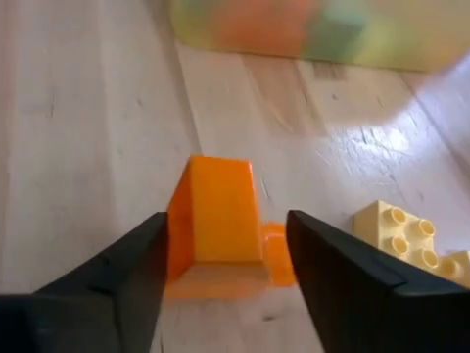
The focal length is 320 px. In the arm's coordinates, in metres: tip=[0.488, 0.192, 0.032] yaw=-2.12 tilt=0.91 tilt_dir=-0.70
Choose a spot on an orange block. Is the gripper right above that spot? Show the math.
Orange block: at (213, 218)
Where the gripper would land: (234, 228)
Gap right in the picture ≈ -0.013 m
Gap up in the picture ≈ -0.008 m (as if seen from straight overhead; perspective puts the point's pixel above the landing spot)
Picture right, in the arm's axes = (cos(yaw), sin(yaw)) = (cos(-2.12), sin(-2.12)) = (-0.522, -0.853)
Picture up, in the arm's axes = (-sin(yaw), cos(yaw)) = (0.853, -0.522)
Move = gap right × picture right + gap up × picture up = -0.013 × (-0.522, -0.853) + (-0.008) × (0.853, -0.522) = (0.000, 0.015) m
New position = tip + move = (0.488, 0.192) + (0.000, 0.015) = (0.488, 0.207) m
Distance to move = √(0.000² + 0.015²) = 0.015 m
Lined up (within 0.02 m)? 0.015 < 0.02, so yes
